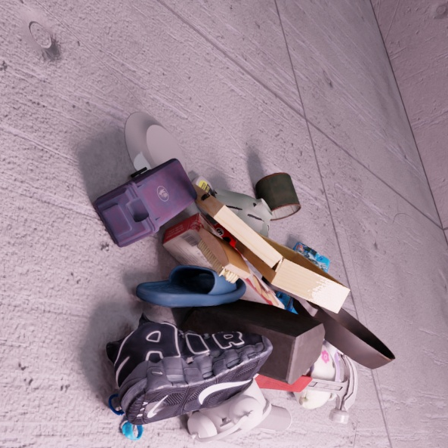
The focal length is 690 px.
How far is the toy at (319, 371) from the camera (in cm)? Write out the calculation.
Edges: (339, 350), (304, 408)
True size across the view ≈ 13.3 cm
Size in pixels = √((339 − 304)² + (408 − 350)²) = 68 px
Distance = focal length × true size ÷ size in pixels = 690 × 13.3 ÷ 68 = 135.0 cm
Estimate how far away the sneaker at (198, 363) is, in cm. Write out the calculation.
Edges: (114, 381), (270, 342)
True size across the view ≈ 22.4 cm
Size in pixels = √((270 − 114)² + (381 − 342)²) = 161 px
Distance = focal length × true size ÷ size in pixels = 690 × 22.4 ÷ 161 = 96.0 cm
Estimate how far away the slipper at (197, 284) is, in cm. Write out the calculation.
Edges: (135, 287), (246, 287)
True size across the view ≈ 17.4 cm
Size in pixels = 246 − 135 = 111 px
Distance = focal length × true size ÷ size in pixels = 690 × 17.4 ÷ 111 = 108.2 cm
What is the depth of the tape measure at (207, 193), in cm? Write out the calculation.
Edges: (193, 172), (201, 211)
True size across the view ≈ 7.4 cm
Size in pixels = √((201 − 193)² + (211 − 172)²) = 40 px
Distance = focal length × true size ÷ size in pixels = 690 × 7.4 ÷ 40 = 127.7 cm
